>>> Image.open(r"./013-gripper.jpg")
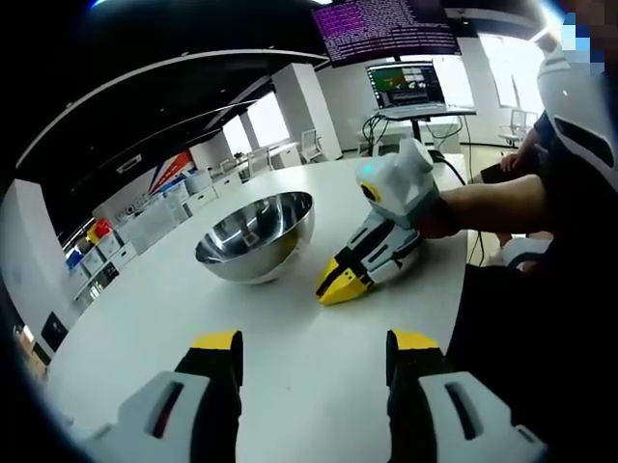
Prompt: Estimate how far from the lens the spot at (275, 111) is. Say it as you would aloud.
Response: Four hundred sixty-nine centimetres.

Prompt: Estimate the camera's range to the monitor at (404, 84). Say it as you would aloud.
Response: Sixty-six centimetres.

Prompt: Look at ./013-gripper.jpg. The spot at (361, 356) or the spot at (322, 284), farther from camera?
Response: The spot at (322, 284).

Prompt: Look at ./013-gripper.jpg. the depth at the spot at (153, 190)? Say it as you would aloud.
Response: Five hundred fifty-four centimetres.

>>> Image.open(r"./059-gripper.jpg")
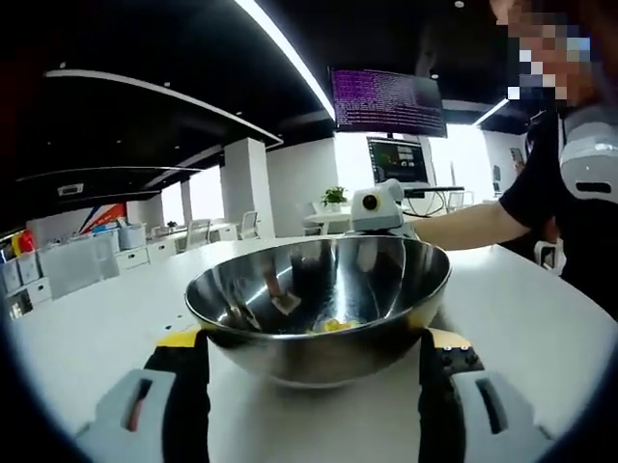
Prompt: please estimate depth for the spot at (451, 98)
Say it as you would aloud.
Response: Two hundred eighty-four centimetres.

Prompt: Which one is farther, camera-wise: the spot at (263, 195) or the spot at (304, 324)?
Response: The spot at (263, 195).

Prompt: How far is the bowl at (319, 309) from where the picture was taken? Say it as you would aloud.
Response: Twenty centimetres.

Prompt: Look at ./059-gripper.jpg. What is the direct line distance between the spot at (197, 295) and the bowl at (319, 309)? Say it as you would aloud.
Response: Twelve centimetres.

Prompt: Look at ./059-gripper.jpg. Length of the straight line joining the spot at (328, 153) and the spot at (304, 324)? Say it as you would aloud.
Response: Four hundred seventy-four centimetres.

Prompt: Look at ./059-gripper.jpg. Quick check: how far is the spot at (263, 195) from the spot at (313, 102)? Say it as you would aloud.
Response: Two hundred twenty-seven centimetres.

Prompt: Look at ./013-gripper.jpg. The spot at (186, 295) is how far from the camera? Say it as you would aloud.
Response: Thirty-four centimetres.

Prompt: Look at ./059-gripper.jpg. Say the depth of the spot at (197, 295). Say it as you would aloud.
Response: Twelve centimetres.

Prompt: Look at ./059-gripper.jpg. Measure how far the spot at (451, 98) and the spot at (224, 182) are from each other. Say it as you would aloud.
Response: Five hundred forty-three centimetres.

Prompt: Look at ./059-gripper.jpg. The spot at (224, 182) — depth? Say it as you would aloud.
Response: Four hundred twenty-eight centimetres.

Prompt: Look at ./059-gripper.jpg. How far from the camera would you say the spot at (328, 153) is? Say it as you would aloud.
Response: Four hundred forty-eight centimetres.

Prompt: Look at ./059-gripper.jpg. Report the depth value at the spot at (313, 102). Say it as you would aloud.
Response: Three hundred twenty-nine centimetres.

